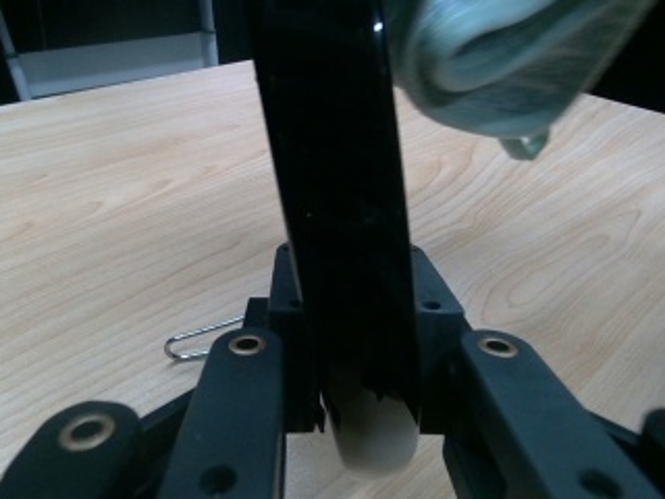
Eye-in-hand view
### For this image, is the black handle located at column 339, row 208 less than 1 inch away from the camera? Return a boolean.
false

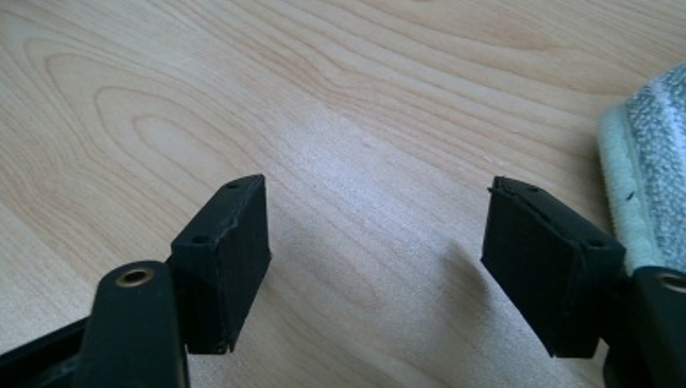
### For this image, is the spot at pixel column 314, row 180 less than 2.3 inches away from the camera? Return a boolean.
false

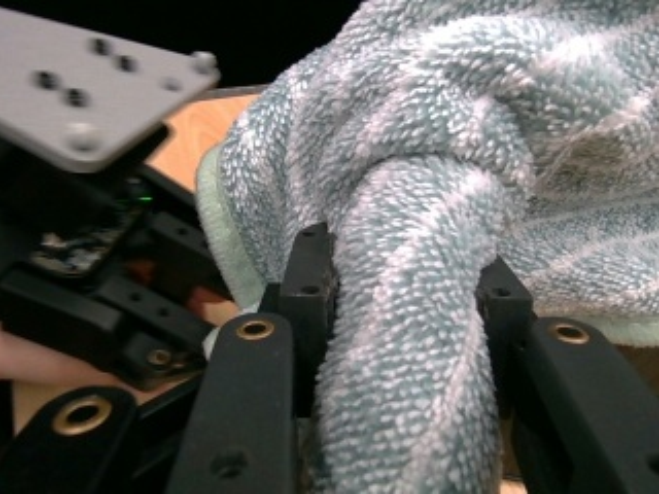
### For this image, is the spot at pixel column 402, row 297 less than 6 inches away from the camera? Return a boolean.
true

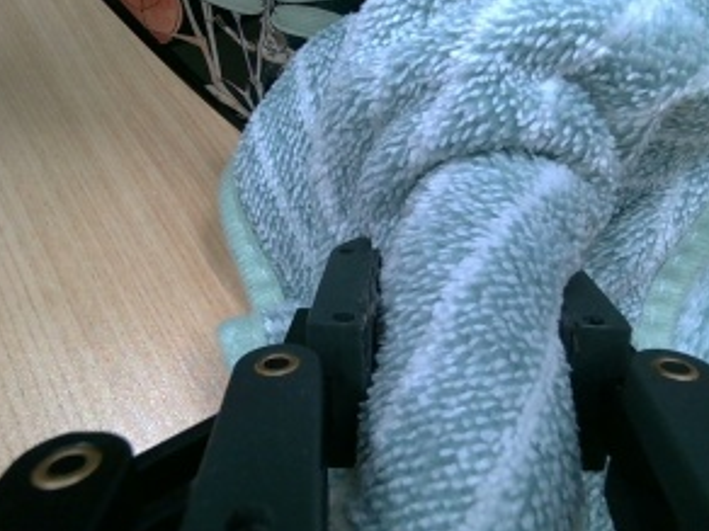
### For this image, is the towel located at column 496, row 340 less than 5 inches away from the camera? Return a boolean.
true

